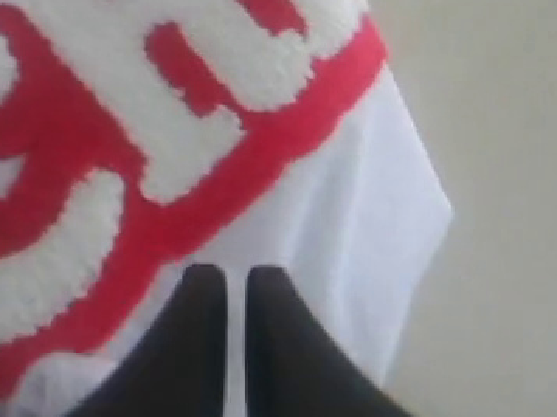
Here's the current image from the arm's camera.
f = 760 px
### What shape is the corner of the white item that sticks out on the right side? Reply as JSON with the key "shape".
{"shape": "pointed"}

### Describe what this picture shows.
A close, blurry view of white fabric with a red area and raised white lettering lies on a plain beige surface, with two dark gripper fingers in front of it.

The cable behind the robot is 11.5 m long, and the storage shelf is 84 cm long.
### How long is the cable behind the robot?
11.5 m

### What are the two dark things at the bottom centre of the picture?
Gripper fingers

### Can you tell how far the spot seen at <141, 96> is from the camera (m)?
0.178 metres.

